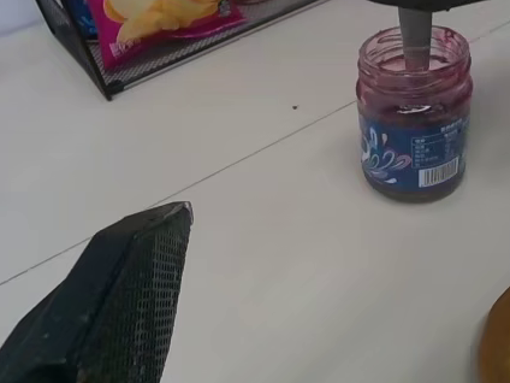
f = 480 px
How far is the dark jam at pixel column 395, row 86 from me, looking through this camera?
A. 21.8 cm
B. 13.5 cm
A
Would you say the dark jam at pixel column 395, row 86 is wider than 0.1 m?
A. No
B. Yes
A
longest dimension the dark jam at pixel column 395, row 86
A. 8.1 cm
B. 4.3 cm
A
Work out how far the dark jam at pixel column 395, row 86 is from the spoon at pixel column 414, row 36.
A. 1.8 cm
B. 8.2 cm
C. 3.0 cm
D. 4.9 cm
C
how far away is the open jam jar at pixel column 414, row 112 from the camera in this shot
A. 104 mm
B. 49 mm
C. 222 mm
C
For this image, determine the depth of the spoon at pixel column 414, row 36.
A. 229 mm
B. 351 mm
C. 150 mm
A
